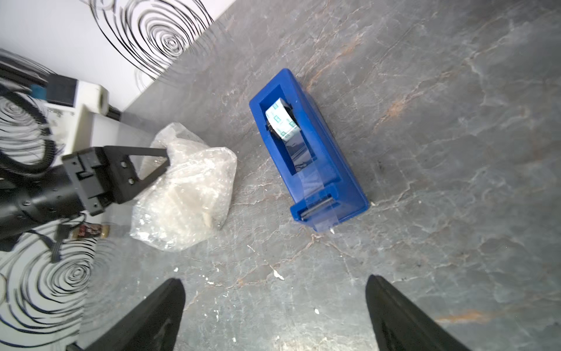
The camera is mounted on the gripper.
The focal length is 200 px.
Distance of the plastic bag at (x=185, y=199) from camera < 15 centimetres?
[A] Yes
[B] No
[B]
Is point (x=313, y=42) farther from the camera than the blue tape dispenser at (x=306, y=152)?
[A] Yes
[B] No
[A]
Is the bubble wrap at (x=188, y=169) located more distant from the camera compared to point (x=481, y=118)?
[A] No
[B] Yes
[B]
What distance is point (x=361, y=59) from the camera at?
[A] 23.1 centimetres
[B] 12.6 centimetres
[A]
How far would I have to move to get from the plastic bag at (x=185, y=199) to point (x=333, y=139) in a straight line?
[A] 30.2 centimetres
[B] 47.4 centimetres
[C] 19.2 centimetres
[C]
